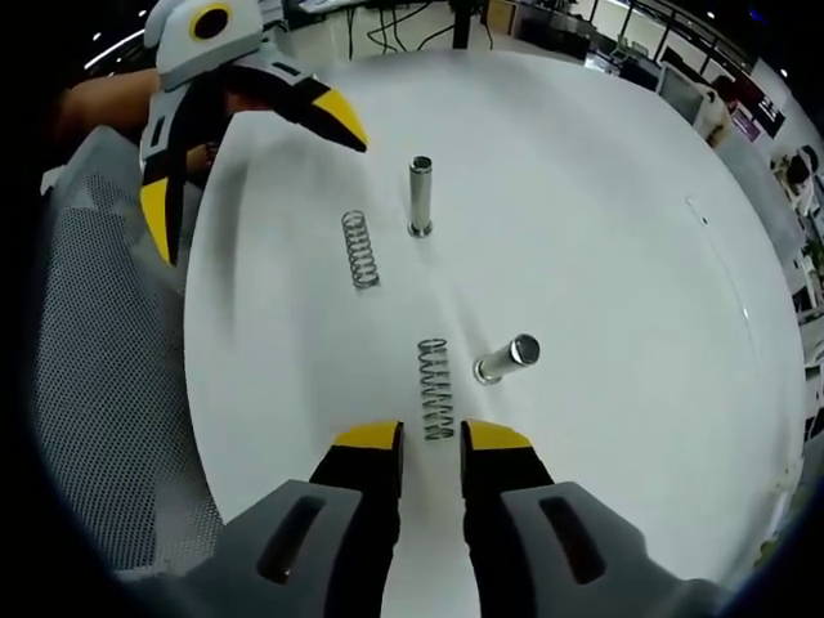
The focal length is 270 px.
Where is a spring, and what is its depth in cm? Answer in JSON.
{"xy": [434, 384], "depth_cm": 14.0}
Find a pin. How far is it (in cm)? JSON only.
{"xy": [505, 359], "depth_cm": 9.7}
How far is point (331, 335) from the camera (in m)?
0.15
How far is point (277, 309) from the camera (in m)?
0.15
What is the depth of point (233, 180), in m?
0.20
